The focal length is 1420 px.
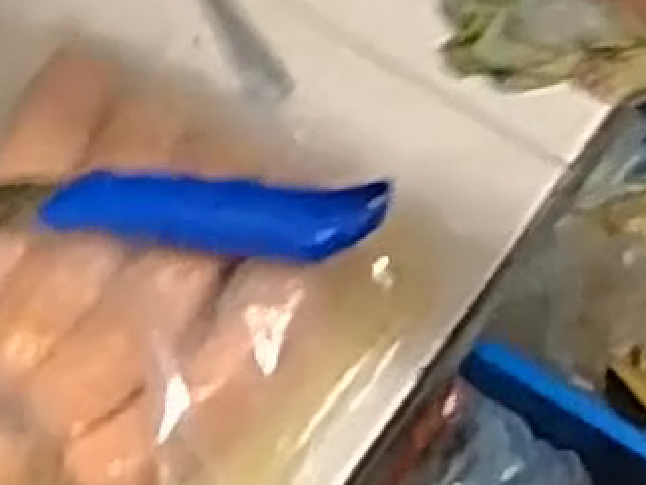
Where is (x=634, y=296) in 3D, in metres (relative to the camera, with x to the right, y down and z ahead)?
(0.271, 0.048, 1.220)

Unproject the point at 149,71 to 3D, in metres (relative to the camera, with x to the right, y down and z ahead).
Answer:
(-0.068, -0.068, 0.580)

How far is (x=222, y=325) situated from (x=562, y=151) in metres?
0.156

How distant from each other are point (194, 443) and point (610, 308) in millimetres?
783

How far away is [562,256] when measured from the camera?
1.209 meters

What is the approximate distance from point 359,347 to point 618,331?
737 mm

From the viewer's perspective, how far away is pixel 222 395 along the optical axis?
1.635 ft

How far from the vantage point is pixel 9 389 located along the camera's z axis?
50.7 centimetres

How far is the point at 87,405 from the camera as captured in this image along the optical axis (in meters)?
0.523

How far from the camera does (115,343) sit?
0.515 meters

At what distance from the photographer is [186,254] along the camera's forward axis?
535 millimetres

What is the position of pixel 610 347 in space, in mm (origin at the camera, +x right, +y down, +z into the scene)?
(249, 92, 1219)

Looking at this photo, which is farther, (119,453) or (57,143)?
(57,143)

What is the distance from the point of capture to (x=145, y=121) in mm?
560

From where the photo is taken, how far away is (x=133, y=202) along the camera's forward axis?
531 mm

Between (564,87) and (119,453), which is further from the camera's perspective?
(564,87)

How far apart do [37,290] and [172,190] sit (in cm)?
6.1

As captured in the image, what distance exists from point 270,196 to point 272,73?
0.090m

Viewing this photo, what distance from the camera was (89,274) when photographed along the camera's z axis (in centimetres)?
53.7

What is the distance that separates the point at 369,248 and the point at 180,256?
0.070m
